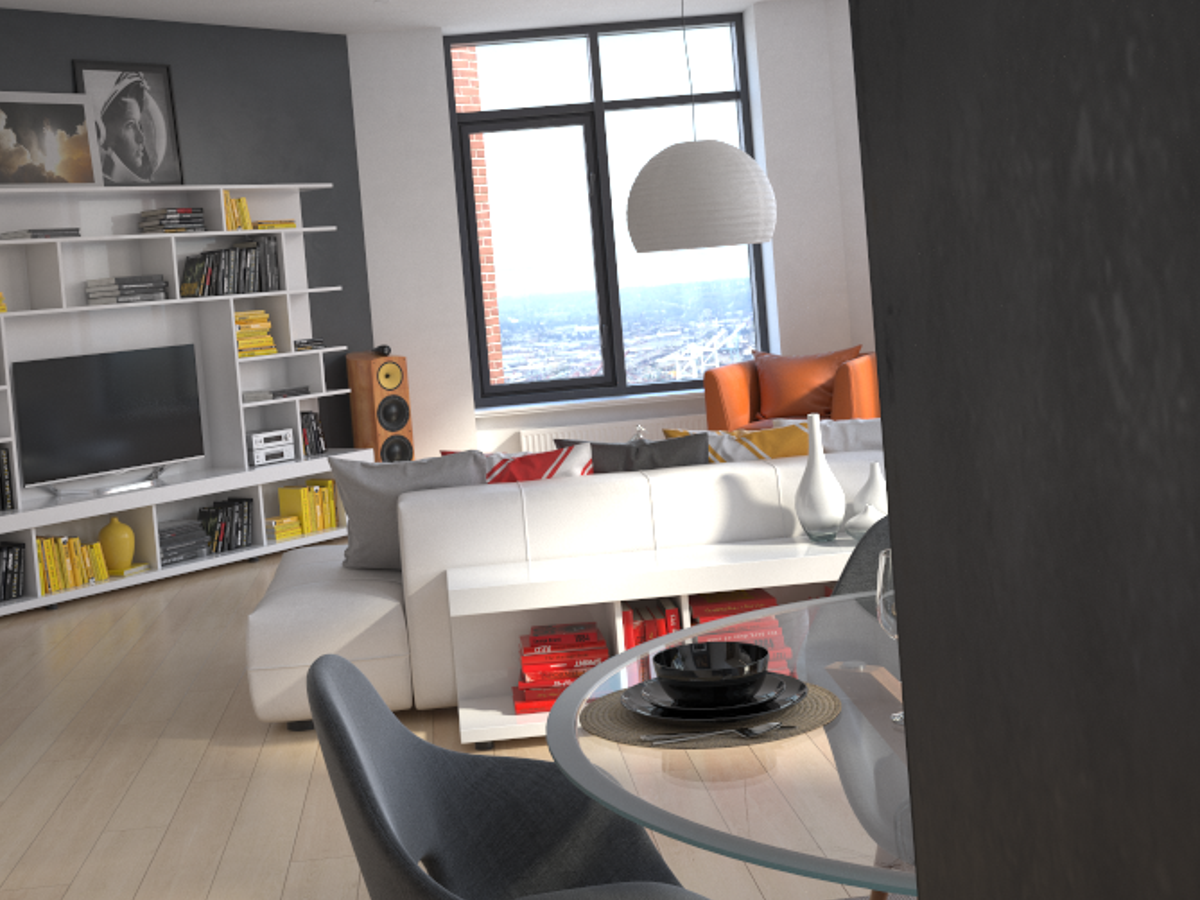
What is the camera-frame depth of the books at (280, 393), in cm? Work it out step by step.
Edge pixels: (242, 398), (310, 388)
Physical size across the view ~ 39.3 cm
Apparent size = sqrt((310 - 242)**2 + (398 - 388)**2) = 69 px
Focal length ~ 1590 px
Distance from the camera = focal length * physical size / apparent size = 1590 * 39.3 / 69 = 905.6 cm
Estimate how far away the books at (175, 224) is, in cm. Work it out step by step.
Edge pixels: (139, 225), (204, 224)
Physical size across the view ~ 35.4 cm
Apparent size = sqrt((204 - 139)**2 + (225 - 224)**2) = 65 px
Distance from the camera = focal length * physical size / apparent size = 1590 * 35.4 / 65 = 865.9 cm
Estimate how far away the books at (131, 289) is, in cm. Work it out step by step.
Edge pixels: (85, 292), (167, 287)
Physical size across the view ~ 43.7 cm
Apparent size = sqrt((167 - 85)**2 + (292 - 287)**2) = 82 px
Distance from the camera = focal length * physical size / apparent size = 1590 * 43.7 / 82 = 847.4 cm
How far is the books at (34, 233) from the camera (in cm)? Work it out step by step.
Edge pixels: (0, 234), (80, 232)
Physical size across the view ~ 41.1 cm
Apparent size = sqrt((80 - 0)**2 + (234 - 232)**2) = 80 px
Distance from the camera = focal length * physical size / apparent size = 1590 * 41.1 / 80 = 816.9 cm
